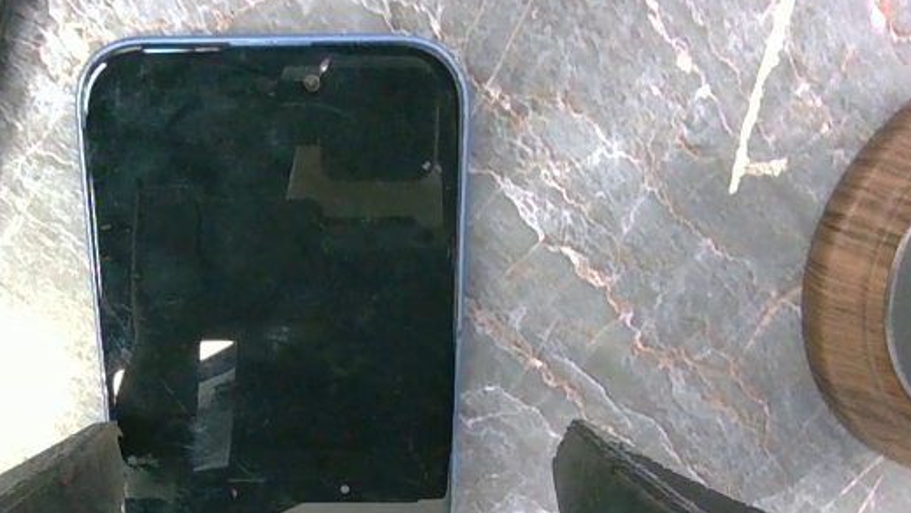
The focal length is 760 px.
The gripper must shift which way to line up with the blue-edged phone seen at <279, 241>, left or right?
Left
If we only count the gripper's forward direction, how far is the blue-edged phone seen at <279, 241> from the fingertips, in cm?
2.5 centimetres
